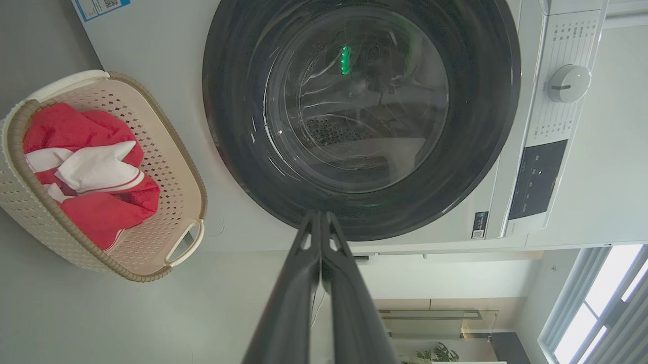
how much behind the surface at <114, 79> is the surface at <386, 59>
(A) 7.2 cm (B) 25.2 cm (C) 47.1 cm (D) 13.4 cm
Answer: A
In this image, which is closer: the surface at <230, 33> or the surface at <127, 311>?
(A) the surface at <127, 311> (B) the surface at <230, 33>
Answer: B
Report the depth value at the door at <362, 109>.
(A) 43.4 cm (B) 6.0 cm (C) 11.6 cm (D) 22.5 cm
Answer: A
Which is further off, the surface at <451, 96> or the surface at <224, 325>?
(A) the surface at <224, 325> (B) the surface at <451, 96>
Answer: A
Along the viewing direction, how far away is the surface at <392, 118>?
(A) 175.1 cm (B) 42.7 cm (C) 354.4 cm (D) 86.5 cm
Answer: B
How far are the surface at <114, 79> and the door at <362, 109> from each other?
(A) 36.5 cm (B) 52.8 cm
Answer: A
